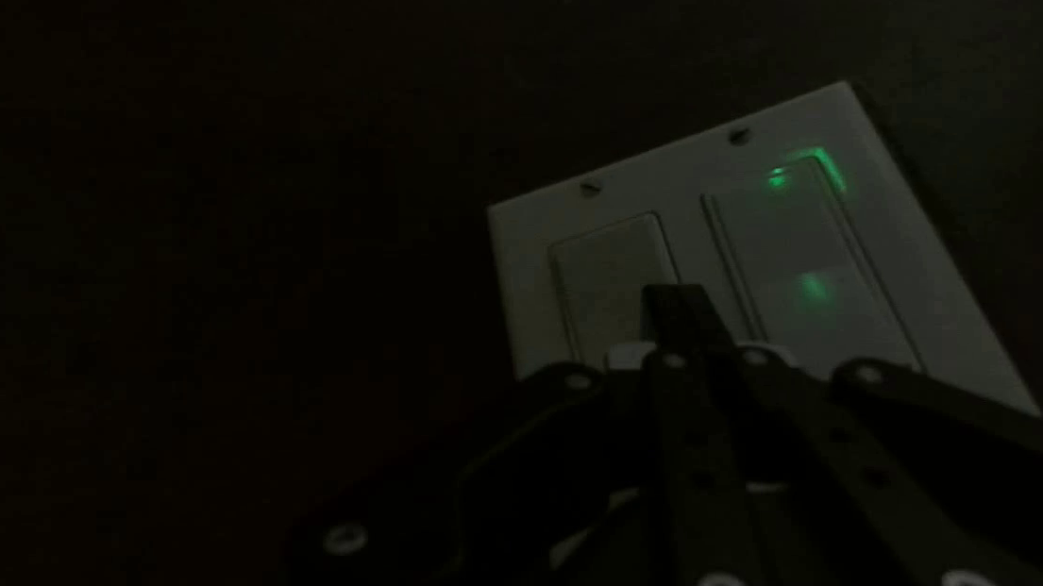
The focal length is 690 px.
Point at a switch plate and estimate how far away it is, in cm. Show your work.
Location: (691, 236)
Edge pixels: (488, 214), (945, 249)
Span in pixels = √((945 − 488)² + (249 − 214)²) = 458 px
Physical span ≈ 12.2 cm
Distance from the camera = focal length × physical span ÷ span in pixels = 690 × 12.2 ÷ 458 = 18.4 cm
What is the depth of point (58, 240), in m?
0.27
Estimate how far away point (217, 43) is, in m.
0.29
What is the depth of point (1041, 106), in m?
0.18
